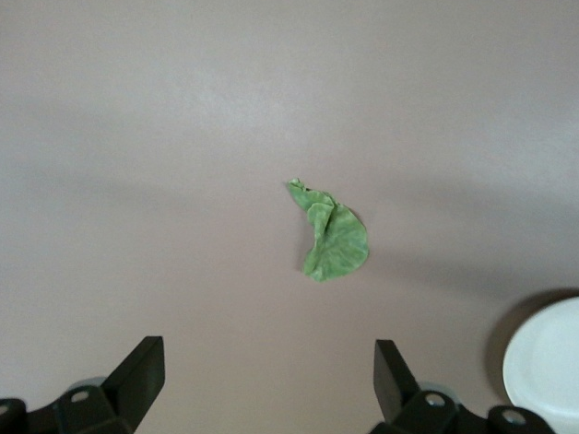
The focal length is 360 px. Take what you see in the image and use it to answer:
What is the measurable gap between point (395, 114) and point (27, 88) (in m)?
0.51

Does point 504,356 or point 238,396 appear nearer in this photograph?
point 504,356

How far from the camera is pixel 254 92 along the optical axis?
46.5 cm

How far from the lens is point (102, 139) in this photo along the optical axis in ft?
1.68

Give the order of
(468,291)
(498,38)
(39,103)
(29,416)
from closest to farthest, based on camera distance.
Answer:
(29,416) → (498,38) → (468,291) → (39,103)

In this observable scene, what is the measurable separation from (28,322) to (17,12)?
474mm

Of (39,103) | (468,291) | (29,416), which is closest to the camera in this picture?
(29,416)

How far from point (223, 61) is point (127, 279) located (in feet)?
1.15

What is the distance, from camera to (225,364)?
553 millimetres

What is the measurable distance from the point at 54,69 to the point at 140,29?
141 mm

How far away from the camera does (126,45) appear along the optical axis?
0.48 m

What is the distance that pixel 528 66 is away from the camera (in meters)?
0.41

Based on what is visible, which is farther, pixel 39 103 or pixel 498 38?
pixel 39 103

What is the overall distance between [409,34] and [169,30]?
0.30 metres

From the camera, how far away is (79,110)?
0.51 meters

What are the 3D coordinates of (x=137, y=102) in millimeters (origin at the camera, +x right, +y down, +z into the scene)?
(-208, -157, 492)

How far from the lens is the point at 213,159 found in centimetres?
49.1

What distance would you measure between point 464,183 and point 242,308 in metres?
0.35

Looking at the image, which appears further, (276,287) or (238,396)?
(238,396)

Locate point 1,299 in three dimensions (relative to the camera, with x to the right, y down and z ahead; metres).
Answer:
(-0.482, 0.139, 0.595)

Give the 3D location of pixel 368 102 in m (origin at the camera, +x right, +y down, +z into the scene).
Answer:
(0.098, -0.142, 0.445)

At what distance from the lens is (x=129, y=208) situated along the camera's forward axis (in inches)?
20.68

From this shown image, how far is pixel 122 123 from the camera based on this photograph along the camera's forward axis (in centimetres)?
50.1
